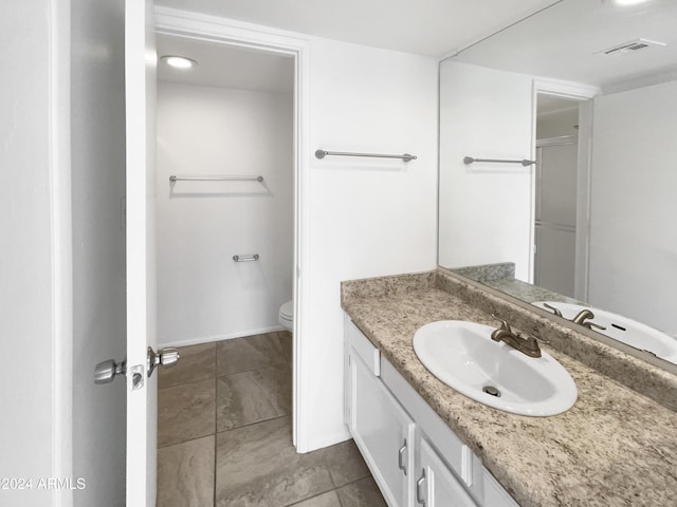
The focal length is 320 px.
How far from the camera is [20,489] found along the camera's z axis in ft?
1.75

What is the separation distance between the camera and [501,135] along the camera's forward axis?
4.96 ft

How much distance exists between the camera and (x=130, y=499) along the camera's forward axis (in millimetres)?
695

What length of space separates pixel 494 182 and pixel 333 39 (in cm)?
103

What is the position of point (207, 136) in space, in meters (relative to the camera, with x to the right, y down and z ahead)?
(-1.09, -0.97, 2.65)

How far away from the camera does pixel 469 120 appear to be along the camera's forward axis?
1.65 meters

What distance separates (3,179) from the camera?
0.52 m

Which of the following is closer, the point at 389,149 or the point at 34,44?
the point at 34,44

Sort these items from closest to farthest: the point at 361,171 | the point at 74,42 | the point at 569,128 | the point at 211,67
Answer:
1. the point at 74,42
2. the point at 569,128
3. the point at 361,171
4. the point at 211,67

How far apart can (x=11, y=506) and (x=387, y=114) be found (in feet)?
5.83

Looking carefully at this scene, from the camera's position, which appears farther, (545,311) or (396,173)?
(396,173)

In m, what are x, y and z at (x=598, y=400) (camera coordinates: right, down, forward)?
(0.71, 0.40, 0.87)

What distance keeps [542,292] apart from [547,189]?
418 mm

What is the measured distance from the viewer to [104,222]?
923 millimetres

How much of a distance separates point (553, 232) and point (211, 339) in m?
2.70

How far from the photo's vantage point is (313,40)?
4.86ft

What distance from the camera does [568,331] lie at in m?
1.12

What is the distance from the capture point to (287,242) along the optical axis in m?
3.02

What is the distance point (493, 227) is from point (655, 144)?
0.70 m

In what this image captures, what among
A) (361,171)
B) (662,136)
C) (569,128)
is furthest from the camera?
(361,171)

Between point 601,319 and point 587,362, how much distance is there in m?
0.16

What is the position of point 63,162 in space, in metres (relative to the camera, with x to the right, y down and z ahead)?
(-0.52, -0.17, 0.60)

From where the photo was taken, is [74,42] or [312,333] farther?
[312,333]
